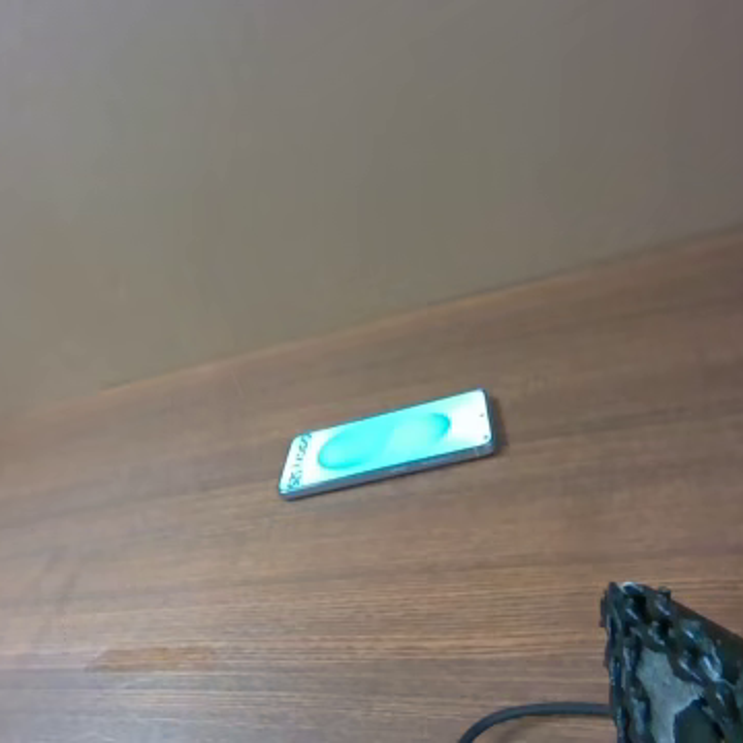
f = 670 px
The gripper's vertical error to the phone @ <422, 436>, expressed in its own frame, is 15.1 cm down.
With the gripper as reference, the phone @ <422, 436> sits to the right.
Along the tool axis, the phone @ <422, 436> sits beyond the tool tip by 31.0 cm.
